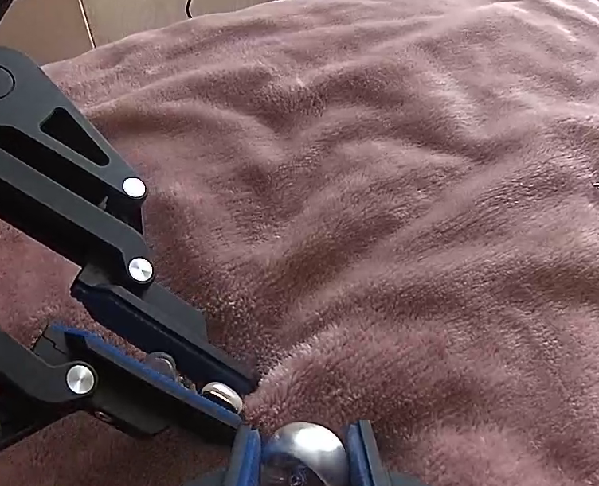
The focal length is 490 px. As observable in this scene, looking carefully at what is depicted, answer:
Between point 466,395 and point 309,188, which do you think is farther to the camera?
point 309,188

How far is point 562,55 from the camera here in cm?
23.9

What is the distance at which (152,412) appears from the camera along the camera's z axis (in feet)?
0.383

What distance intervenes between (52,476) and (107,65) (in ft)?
0.795

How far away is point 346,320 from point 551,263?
7.1cm

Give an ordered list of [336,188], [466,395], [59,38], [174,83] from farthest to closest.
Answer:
1. [59,38]
2. [174,83]
3. [336,188]
4. [466,395]

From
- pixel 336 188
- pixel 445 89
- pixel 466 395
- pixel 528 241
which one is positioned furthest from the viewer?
pixel 445 89

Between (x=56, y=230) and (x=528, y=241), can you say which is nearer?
(x=56, y=230)

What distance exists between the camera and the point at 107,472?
4.60 inches

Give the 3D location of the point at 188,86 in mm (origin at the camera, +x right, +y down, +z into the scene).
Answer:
(-56, -82, 239)

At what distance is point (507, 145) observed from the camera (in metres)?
0.185

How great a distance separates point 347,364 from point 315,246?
0.046 m

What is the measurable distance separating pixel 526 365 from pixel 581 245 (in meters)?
0.054

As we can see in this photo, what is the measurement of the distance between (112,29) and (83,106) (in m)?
0.530

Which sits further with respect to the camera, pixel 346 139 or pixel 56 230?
pixel 346 139

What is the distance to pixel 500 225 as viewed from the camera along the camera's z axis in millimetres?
159

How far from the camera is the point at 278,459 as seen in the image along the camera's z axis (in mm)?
110

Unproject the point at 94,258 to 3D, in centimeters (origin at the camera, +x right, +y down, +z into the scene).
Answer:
(-5.8, 0.3, 13.1)

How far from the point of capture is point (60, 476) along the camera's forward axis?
116mm

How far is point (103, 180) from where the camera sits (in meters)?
0.138

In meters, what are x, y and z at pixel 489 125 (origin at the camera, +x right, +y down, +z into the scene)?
(0.081, -0.053, 0.196)

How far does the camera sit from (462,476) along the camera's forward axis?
0.104 m

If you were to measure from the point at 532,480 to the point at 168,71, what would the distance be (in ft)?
0.851
